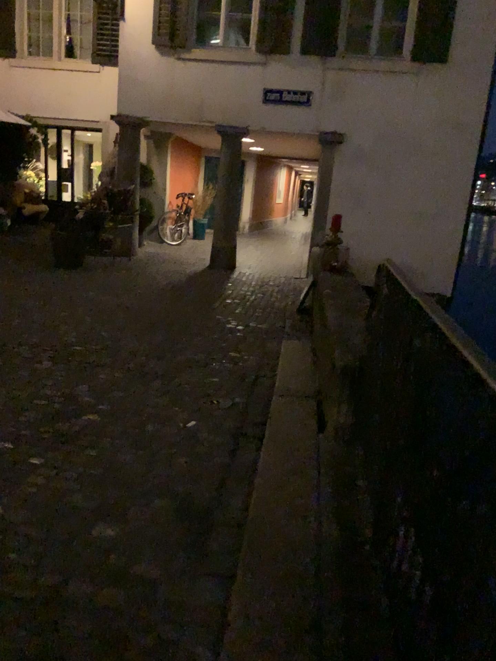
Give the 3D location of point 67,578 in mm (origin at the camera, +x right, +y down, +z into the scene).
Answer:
(-614, 872, 1866)

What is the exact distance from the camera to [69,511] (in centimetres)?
225

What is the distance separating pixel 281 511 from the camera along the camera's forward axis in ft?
7.56

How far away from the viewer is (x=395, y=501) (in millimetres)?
1904

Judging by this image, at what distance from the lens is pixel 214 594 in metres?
1.89

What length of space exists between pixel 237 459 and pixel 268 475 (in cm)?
34

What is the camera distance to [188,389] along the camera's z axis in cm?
380

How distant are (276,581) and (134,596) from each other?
1.59 feet

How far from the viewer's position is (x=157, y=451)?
288 centimetres

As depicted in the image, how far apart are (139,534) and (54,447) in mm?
860

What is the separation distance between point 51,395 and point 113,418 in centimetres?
49

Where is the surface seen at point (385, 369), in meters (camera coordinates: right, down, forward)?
(0.60, 0.20, 2.36)

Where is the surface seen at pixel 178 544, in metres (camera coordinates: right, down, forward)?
(-0.27, 0.86, 2.13)

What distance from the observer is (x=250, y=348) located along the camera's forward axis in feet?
16.2

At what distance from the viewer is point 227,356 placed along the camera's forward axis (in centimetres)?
464

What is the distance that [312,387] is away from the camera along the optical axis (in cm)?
385
